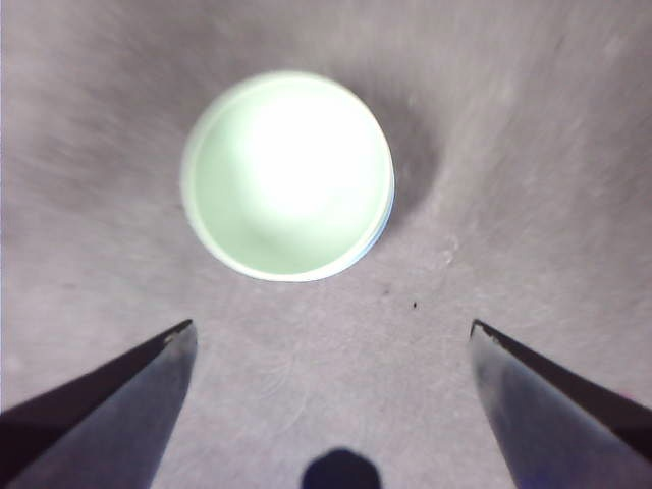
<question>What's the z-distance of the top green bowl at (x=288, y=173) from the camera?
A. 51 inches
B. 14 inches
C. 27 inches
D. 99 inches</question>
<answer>B</answer>
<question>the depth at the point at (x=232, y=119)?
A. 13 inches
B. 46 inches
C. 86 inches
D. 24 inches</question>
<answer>A</answer>
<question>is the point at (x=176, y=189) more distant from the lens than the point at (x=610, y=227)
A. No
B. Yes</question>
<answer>B</answer>
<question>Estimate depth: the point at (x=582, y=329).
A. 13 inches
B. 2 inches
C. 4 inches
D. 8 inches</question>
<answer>A</answer>
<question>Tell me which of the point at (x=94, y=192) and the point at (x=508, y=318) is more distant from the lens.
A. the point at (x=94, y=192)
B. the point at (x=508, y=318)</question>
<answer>A</answer>
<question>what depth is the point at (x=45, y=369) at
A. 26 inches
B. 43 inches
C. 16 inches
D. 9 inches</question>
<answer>C</answer>
